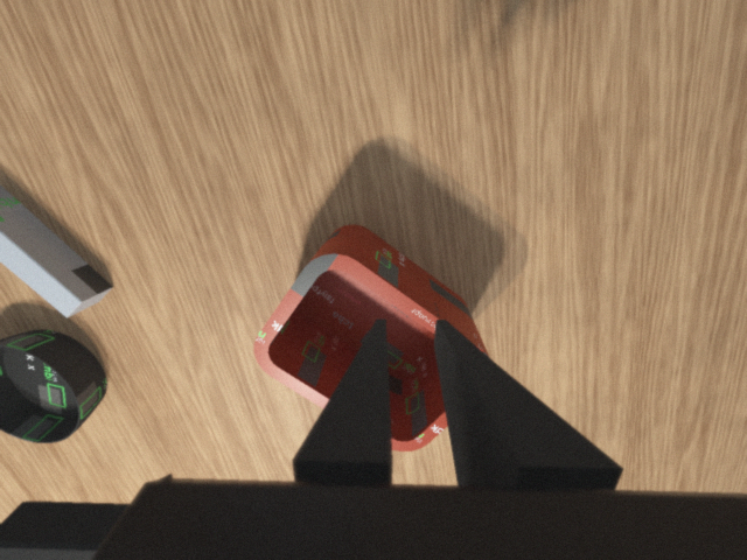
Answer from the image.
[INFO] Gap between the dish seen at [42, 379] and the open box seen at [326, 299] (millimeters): 190
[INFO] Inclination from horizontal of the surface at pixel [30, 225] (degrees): 90
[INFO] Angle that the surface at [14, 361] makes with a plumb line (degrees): 90
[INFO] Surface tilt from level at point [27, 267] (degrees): 0
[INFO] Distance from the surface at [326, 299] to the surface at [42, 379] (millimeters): 285
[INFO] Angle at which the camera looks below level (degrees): 69
